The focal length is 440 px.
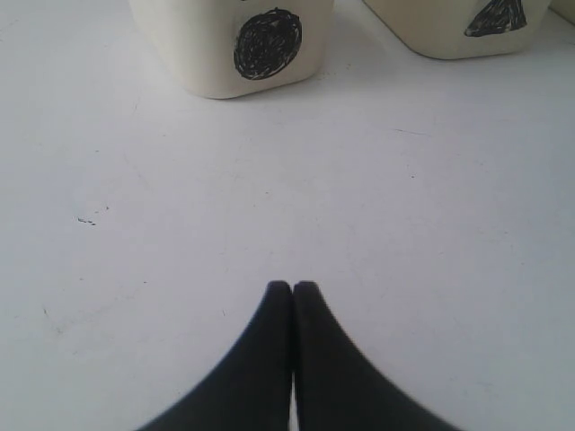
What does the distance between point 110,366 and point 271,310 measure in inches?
6.75

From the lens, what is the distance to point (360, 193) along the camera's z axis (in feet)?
1.10

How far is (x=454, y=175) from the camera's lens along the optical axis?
1.166 feet

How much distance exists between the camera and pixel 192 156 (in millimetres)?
357

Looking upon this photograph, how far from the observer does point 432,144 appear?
38.5 cm

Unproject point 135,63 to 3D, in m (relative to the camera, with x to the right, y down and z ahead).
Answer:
(-0.157, -0.137, 0.462)

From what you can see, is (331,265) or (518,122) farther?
(518,122)

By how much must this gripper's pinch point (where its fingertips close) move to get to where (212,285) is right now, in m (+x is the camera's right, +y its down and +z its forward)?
(-0.047, 0.023, 0.149)

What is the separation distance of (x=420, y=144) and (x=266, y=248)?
0.582 feet

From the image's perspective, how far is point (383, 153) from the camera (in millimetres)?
371

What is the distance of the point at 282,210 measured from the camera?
0.32 meters

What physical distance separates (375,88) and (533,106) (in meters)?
0.15

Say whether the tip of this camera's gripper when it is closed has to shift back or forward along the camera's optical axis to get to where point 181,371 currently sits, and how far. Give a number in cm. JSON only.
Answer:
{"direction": "forward", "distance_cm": 11.1}

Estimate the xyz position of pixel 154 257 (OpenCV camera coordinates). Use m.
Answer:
(-0.084, 0.039, 0.282)

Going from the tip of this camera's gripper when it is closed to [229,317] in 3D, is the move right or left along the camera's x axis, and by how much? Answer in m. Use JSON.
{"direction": "left", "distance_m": 0.034}

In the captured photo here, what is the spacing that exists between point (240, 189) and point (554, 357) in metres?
0.22

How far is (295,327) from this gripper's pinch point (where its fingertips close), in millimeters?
28

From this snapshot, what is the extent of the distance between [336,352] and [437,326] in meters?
0.20

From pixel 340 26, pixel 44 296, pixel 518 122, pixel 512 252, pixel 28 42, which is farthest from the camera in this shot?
pixel 340 26

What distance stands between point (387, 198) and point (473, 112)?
0.527 ft

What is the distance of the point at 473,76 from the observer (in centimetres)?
47.7

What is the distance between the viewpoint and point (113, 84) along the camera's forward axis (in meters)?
0.43

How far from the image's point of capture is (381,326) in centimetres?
25.5

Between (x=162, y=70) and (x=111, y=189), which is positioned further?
(x=162, y=70)

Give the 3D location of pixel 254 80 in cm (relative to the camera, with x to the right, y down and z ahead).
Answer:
(-2.9, -10.5, 40.4)

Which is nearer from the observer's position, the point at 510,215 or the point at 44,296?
the point at 44,296

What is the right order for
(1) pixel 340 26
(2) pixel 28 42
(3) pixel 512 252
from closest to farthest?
1. (3) pixel 512 252
2. (2) pixel 28 42
3. (1) pixel 340 26
